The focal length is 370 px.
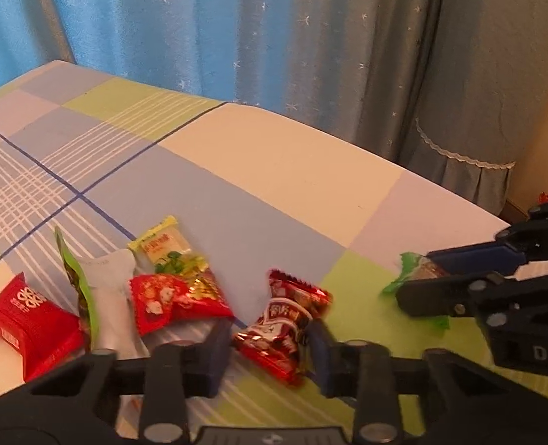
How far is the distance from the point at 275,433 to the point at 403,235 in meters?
0.18

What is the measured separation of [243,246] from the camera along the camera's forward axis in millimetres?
210

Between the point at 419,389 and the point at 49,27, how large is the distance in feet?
2.13

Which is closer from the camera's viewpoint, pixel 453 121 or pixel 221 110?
pixel 221 110

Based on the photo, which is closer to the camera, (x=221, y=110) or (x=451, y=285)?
(x=451, y=285)

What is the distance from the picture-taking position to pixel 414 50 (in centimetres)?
100.3

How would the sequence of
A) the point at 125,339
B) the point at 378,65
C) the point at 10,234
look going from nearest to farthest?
the point at 125,339, the point at 10,234, the point at 378,65

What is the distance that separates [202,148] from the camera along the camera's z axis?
0.920ft

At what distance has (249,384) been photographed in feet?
0.50

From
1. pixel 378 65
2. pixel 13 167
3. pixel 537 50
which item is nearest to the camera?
pixel 13 167

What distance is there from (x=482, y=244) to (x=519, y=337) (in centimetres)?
7.5

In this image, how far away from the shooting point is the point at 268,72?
89.7 centimetres

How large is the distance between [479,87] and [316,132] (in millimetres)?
815

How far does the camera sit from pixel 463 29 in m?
0.79

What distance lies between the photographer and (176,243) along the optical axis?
0.20 m

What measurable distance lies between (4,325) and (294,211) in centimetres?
18.1

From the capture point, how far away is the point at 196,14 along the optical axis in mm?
633

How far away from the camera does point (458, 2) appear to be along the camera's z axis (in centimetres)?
77.6

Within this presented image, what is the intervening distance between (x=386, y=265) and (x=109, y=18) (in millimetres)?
680

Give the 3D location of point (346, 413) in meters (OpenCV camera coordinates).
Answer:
(0.032, 0.083, 0.143)

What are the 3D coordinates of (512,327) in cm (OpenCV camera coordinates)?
(7.7, 3.3, 9.7)

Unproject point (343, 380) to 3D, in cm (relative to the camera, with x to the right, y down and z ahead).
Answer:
(1.9, 4.4, 9.5)

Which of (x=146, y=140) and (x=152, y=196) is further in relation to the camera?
(x=146, y=140)
